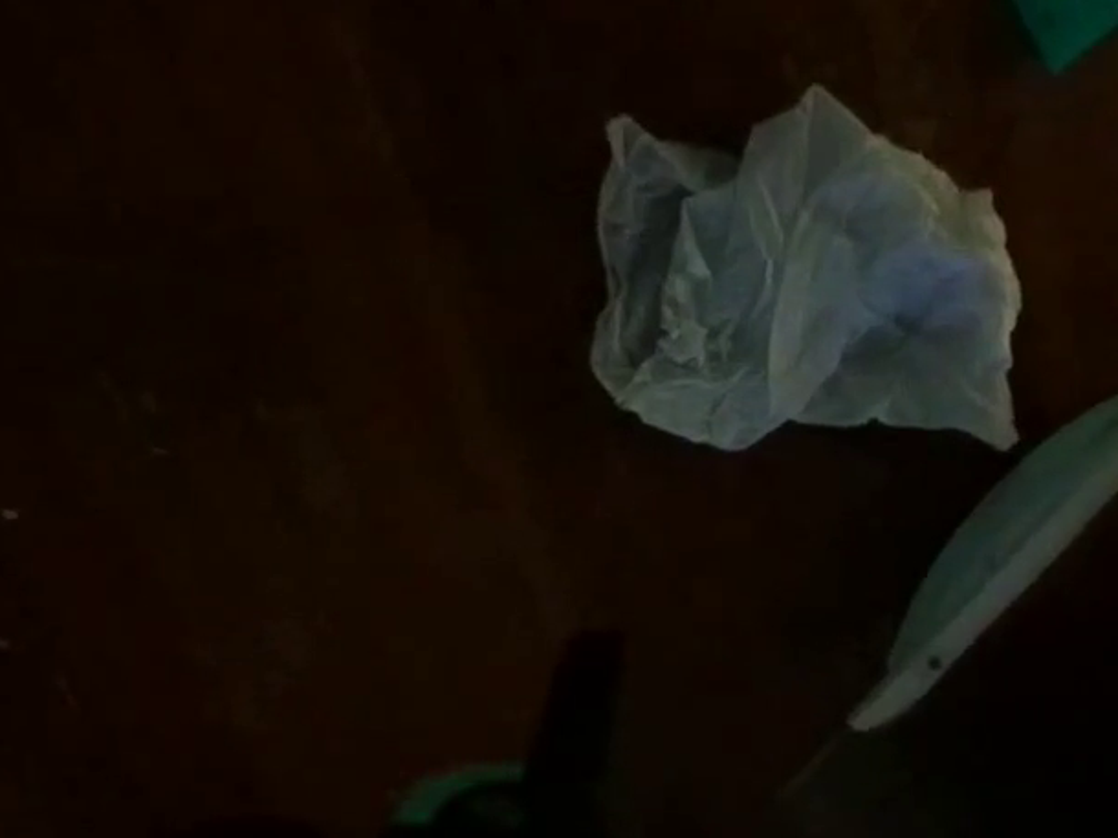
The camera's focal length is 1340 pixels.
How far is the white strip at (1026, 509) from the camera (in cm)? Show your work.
True span ~ 3.4 cm
Opposite edges: (998, 482), (1065, 547)
Apparent span = sqrt((1065 - 998)**2 + (547 - 482)**2) = 93 px
Distance from the camera = focal length * true span / apparent span = 1340 * 3.4 / 93 = 49.0 cm
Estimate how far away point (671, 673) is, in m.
0.521
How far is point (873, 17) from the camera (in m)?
0.423
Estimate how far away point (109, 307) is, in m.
0.408
